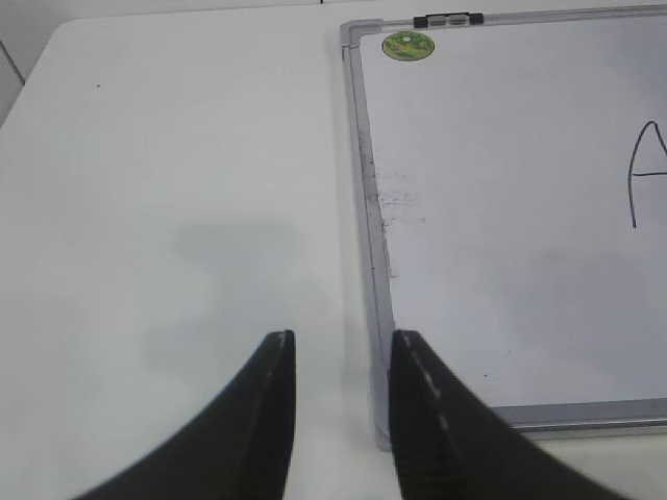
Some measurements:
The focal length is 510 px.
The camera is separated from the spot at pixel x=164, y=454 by 7.1 centimeters.
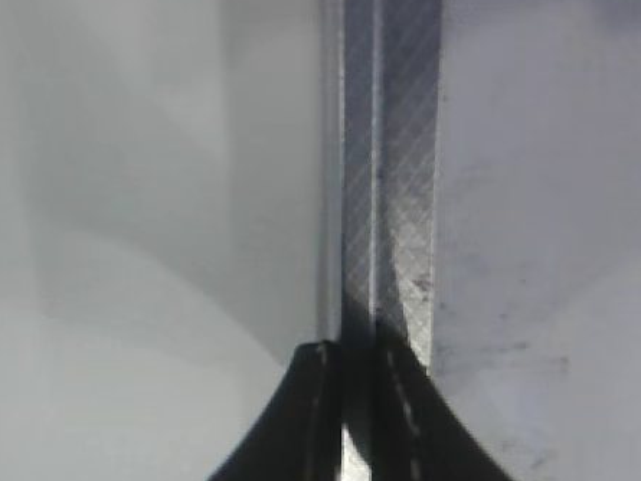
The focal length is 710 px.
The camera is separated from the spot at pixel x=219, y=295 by 12.2 centimeters.
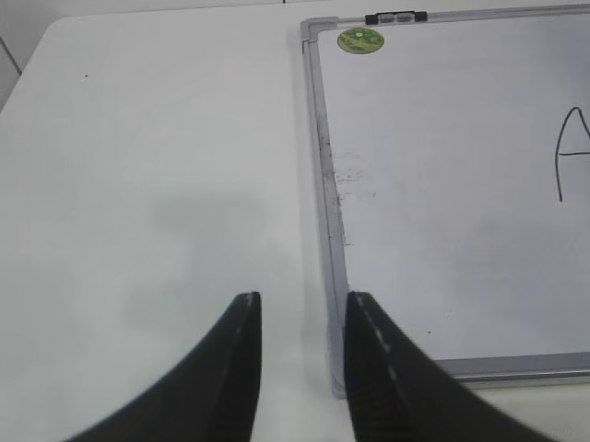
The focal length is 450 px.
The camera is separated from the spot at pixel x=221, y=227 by 38.7 centimeters.
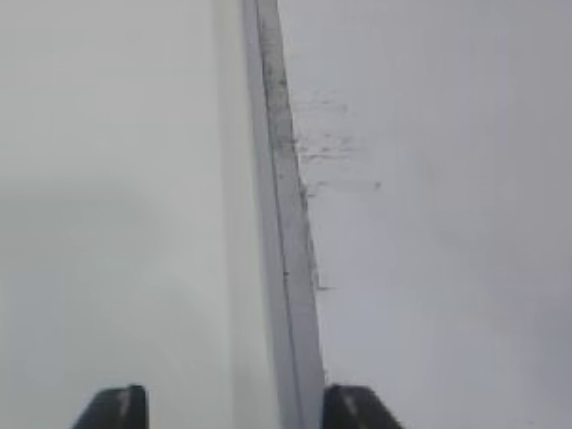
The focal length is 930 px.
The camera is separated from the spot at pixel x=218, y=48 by 46.0 centimeters.
